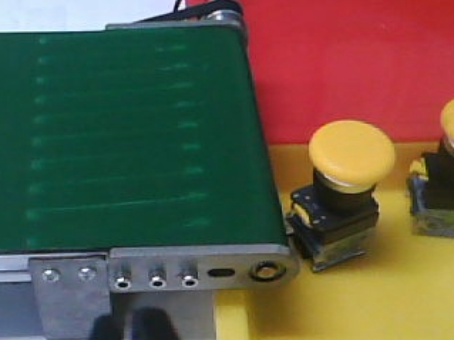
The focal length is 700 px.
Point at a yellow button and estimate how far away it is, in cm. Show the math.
Position in the image: (352, 152)
Opposite edges: (324, 125), (379, 179)
Apparent size = √((379 - 324)² + (179 - 125)²) = 77 px
Physical size ≈ 3.6 cm
Distance = focal length × physical size / apparent size = 700 × 3.6 / 77 = 32.7 cm
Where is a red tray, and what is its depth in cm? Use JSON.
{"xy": [390, 7], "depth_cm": 51.0}
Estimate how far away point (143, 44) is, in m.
0.38
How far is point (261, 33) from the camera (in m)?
0.49
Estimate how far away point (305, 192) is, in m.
0.34
